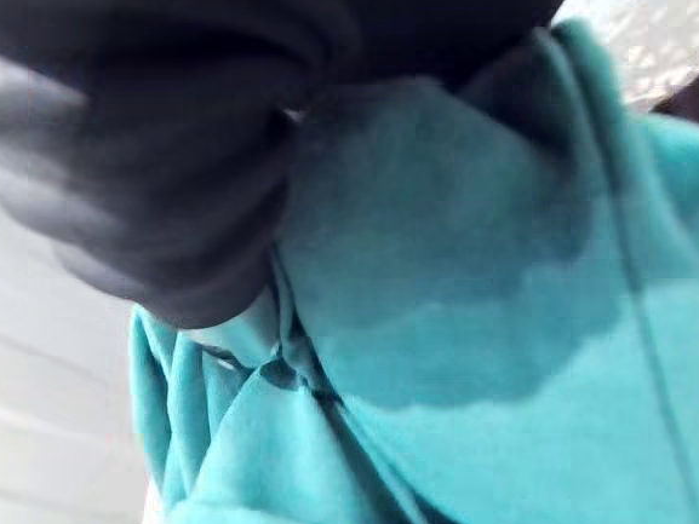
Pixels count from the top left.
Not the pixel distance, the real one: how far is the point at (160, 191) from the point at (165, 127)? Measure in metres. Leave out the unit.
0.013
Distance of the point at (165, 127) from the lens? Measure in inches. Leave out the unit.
2.4
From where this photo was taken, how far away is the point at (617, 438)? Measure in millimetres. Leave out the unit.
92
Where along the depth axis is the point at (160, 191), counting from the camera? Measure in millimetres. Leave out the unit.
68
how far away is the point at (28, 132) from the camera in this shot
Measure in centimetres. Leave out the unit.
5.7
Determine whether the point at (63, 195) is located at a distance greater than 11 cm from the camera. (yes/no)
no
